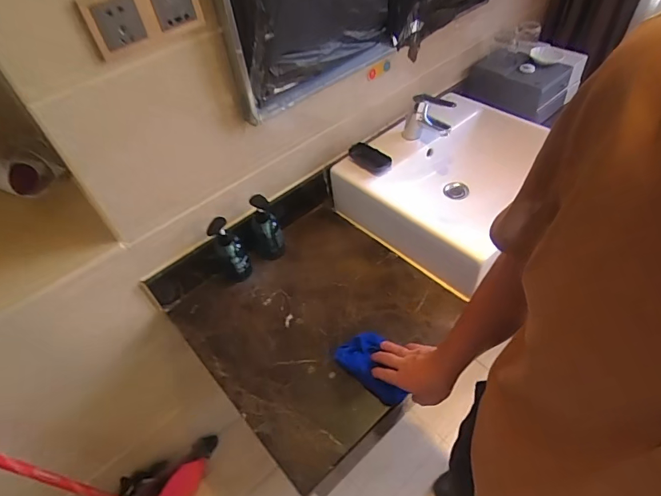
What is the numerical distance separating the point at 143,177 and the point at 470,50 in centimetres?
99.8

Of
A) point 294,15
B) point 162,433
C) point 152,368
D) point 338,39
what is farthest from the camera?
point 162,433

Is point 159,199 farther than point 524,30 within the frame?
No

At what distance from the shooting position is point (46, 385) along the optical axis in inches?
35.33

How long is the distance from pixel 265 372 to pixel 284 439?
0.13 meters

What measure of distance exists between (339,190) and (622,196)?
81.6 centimetres

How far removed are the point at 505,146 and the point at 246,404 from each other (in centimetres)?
91.3

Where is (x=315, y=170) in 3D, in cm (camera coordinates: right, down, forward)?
(-3.7, -19.7, 106.3)

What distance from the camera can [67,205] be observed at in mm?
881

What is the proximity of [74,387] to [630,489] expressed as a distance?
104.9 centimetres

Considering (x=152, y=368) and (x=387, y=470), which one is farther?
(x=387, y=470)

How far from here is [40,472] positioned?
0.89m

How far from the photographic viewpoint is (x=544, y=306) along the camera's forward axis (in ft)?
0.96

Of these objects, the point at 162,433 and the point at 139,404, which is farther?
the point at 162,433

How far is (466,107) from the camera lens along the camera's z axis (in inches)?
45.54

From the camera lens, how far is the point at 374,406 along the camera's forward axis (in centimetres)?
75.7

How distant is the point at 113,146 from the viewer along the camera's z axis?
0.71m

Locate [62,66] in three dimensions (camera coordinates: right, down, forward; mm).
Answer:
(-380, -259, 593)

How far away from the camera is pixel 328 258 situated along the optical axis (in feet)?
3.32

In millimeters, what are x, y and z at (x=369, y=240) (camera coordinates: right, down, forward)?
(97, -18, 1039)

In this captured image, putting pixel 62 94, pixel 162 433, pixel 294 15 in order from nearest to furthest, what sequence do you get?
pixel 62 94, pixel 294 15, pixel 162 433

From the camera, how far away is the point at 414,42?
100.1cm

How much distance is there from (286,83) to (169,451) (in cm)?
113.4
